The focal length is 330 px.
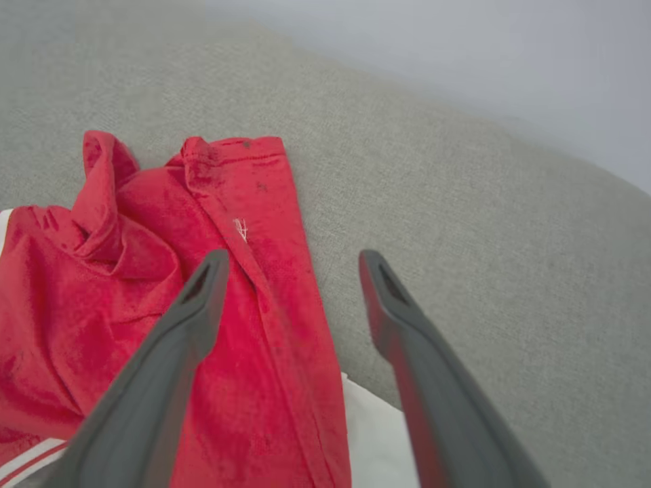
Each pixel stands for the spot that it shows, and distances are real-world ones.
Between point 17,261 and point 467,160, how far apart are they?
0.379 m

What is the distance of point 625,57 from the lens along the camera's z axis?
1.348 ft

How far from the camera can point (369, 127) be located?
0.325 meters

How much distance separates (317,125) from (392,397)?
0.239 m

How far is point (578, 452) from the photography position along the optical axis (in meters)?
0.234

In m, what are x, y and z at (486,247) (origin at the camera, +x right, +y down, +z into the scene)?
(0.132, 0.002, 0.287)

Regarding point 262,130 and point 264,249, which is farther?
point 262,130

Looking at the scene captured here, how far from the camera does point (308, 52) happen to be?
0.379 metres

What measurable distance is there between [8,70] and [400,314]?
1.452 feet

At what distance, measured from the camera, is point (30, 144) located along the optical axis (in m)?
0.257

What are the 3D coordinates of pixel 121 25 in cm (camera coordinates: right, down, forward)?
(-23.2, -25.1, 34.5)

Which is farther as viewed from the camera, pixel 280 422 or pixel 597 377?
pixel 597 377

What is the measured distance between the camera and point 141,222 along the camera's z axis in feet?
0.673

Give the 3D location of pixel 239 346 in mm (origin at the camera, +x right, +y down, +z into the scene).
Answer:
(-53, 63, 200)

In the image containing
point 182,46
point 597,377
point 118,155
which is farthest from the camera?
point 182,46

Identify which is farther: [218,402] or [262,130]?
[262,130]

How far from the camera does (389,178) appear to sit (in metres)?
0.299

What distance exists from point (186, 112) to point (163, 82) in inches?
1.98

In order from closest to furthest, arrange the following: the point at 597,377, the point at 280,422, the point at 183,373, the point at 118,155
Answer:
the point at 183,373 → the point at 280,422 → the point at 118,155 → the point at 597,377

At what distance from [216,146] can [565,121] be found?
0.511m

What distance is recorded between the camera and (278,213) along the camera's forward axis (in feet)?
0.805

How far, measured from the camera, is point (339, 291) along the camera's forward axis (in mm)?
248

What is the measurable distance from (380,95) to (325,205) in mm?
160
